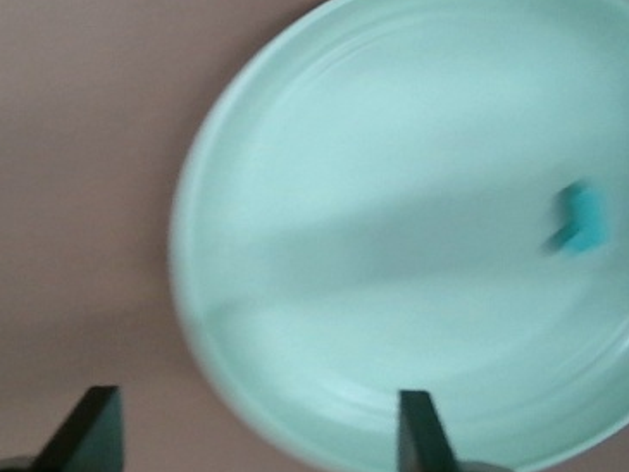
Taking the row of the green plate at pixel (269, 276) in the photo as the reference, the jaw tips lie below it.
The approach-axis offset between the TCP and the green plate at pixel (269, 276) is 9.1 centimetres.
